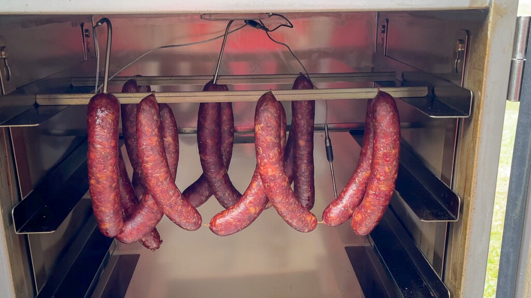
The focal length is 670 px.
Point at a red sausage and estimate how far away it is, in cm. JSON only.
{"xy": [380, 165], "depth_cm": 70.6}
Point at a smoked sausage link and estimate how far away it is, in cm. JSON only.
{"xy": [148, 204], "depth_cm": 75.6}
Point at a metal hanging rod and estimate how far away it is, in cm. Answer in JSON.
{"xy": [237, 94], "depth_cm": 70.4}
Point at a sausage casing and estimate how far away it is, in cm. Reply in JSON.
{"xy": [104, 162], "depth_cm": 68.9}
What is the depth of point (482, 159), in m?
0.663
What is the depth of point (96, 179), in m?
0.695
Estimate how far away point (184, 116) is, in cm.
96.7
